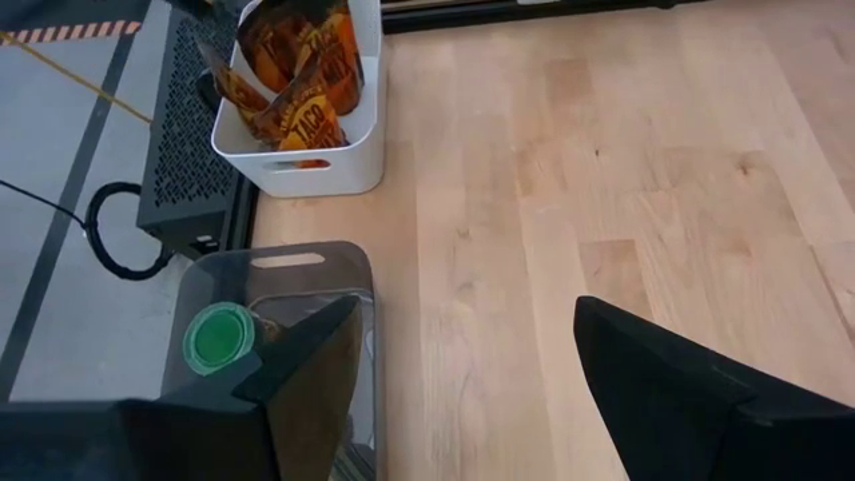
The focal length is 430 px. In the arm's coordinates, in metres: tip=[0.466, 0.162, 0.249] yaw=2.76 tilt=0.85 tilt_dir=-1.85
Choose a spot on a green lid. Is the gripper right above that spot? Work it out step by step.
Green lid: at (218, 338)
Where the gripper would land: (483, 423)
Gap right in the image ≈ -0.152 m
Gap up in the image ≈ 0.037 m
Image right, in the arm's axes = (cos(yaw), sin(yaw)) = (cos(2.76), sin(2.76)) = (-0.928, 0.372)
Image up, in the arm's axes = (-sin(yaw), cos(yaw)) = (-0.372, -0.928)
Move = gap right · image right + gap up · image up = -0.152 · (-0.928, 0.372) + 0.037 · (-0.372, -0.928) = (0.127, -0.091) m
New position = tip + move = (0.466, 0.162) + (0.127, -0.091) = (0.593, 0.071) m
Length of the move = √(0.127² + (-0.091)²) = 0.156 m
Lined up (within 0.02 m)? 0.156 ≥ 0.02, so no
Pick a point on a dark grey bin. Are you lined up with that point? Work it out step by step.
Dark grey bin: at (289, 254)
Where the gripper would land: (483, 423)
Gap right in the image ≈ -0.134 m
Gap up in the image ≈ 0.109 m
Image right, in the arm's axes = (cos(yaw), sin(yaw)) = (cos(2.76), sin(2.76)) = (-0.928, 0.372)
Image up, in the arm's axes = (-sin(yaw), cos(yaw)) = (-0.372, -0.928)
Move = gap right · image right + gap up · image up = -0.134 · (-0.928, 0.372) + 0.109 · (-0.372, -0.928) = (0.084, -0.151) m
New position = tip + move = (0.466, 0.162) + (0.084, -0.151) = (0.550, 0.011) m
Length of the move = √(0.084² + (-0.151)²) = 0.173 m
Lined up (within 0.02 m)? 0.173 ≥ 0.02, so no
